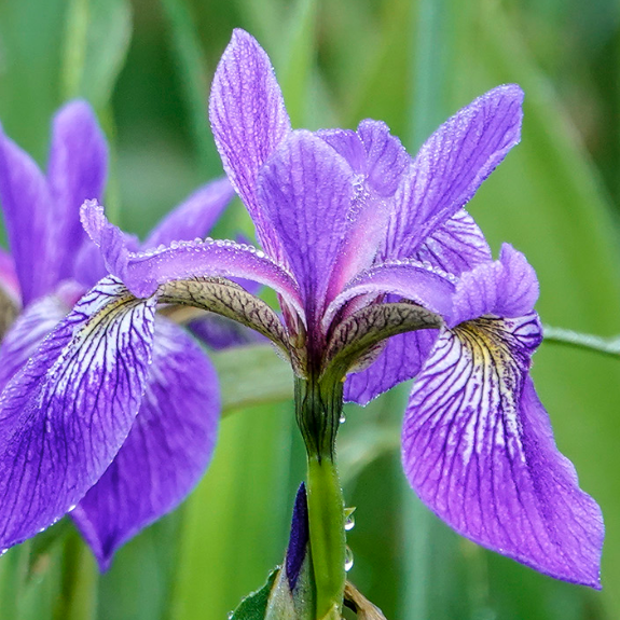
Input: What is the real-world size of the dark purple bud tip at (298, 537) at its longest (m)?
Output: 0.014 m
